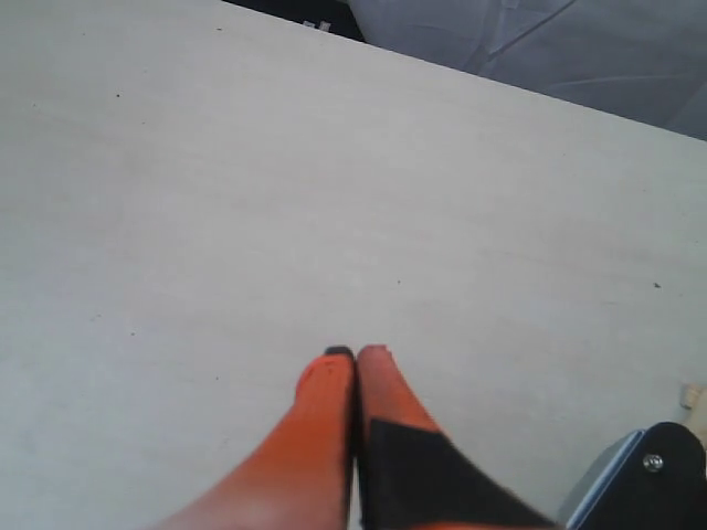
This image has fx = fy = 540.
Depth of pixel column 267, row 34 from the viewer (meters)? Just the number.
0.548

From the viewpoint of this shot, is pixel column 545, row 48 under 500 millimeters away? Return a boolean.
false

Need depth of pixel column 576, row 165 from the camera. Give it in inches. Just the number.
20.6

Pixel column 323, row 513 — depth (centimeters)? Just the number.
6.1

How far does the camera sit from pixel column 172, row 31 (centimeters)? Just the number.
52.7

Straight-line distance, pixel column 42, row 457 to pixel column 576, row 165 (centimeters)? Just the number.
48.7

